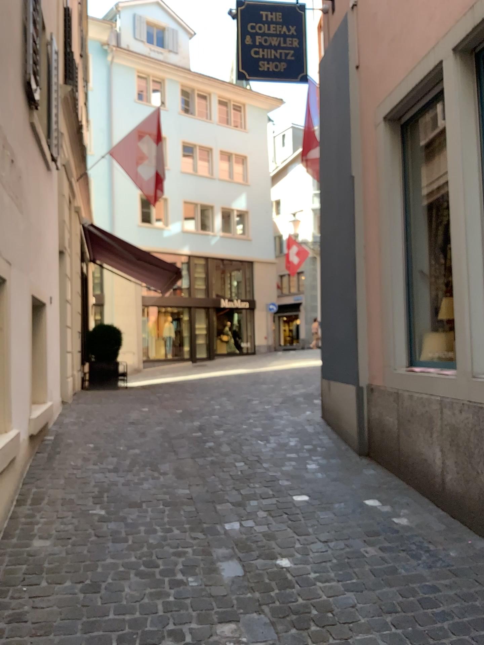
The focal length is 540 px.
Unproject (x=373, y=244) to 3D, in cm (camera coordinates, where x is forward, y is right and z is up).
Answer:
(471, 112, 66)

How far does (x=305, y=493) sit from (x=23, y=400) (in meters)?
2.13

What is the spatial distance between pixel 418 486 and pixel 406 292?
1473 millimetres

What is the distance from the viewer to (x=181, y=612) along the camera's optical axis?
7.90 feet

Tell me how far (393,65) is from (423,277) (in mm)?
1658

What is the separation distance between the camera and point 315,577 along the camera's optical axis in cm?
270

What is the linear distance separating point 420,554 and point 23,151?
3.93m

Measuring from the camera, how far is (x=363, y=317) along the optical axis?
15.9ft

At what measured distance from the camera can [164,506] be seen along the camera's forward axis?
358 cm

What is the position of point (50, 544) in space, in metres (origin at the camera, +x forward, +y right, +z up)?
(3.00, -1.06, -1.23)

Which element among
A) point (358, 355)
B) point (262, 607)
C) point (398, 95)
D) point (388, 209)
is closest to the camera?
point (262, 607)

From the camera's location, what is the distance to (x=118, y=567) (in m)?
2.79

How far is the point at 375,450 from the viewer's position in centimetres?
452

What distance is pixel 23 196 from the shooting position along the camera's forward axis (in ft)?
13.8

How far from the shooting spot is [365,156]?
4887mm

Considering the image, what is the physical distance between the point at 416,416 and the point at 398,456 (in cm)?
44

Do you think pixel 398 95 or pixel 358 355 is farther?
pixel 358 355

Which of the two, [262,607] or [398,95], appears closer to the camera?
[262,607]

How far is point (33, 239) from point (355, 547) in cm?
350

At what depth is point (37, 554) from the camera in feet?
9.46

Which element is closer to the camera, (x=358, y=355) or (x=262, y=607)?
(x=262, y=607)

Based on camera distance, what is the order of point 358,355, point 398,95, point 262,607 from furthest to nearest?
point 358,355 > point 398,95 > point 262,607

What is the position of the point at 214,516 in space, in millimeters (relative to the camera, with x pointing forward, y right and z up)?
(3436, -181, -1236)
